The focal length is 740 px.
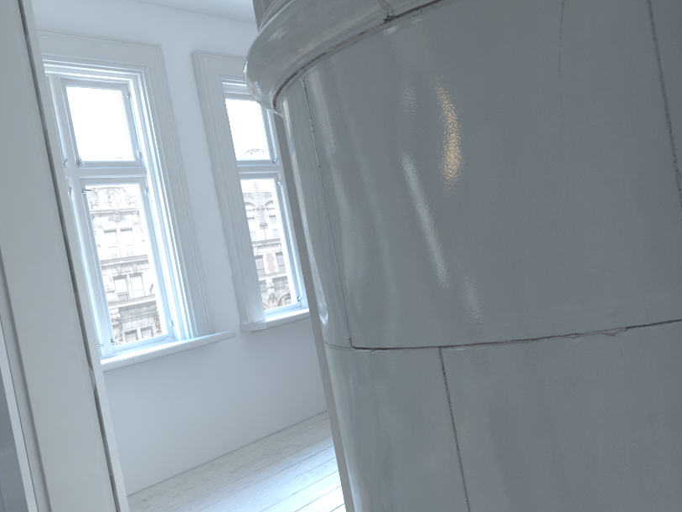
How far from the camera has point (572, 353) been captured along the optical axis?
657 mm

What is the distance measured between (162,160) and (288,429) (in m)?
1.93

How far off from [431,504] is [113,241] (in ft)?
12.3

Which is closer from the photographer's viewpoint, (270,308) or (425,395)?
(425,395)

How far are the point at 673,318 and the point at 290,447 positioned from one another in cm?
395

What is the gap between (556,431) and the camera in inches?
26.2

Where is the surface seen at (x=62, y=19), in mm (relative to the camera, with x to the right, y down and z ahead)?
(-1529, -1296, 4077)

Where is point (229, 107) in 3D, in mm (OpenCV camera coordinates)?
(-764, -1017, 5125)

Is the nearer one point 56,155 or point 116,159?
point 56,155

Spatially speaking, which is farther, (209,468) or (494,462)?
(209,468)

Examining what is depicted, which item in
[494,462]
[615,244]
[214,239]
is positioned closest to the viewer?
[615,244]

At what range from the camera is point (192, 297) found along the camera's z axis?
442cm

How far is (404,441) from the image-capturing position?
2.53ft

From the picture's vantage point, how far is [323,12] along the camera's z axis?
0.72 m

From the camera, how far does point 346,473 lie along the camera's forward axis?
1.57 meters

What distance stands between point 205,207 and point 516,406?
4.17 m

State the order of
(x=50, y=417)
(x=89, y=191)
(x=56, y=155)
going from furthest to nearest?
(x=89, y=191)
(x=56, y=155)
(x=50, y=417)

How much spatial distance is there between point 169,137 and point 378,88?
392cm

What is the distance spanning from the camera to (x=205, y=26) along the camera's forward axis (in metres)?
4.94

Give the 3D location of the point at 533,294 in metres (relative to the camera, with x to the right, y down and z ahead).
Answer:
(0.17, 0.03, 0.67)

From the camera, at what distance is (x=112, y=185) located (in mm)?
4248

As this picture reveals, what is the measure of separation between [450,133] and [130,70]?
4.00m

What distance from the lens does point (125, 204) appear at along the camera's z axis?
170 inches
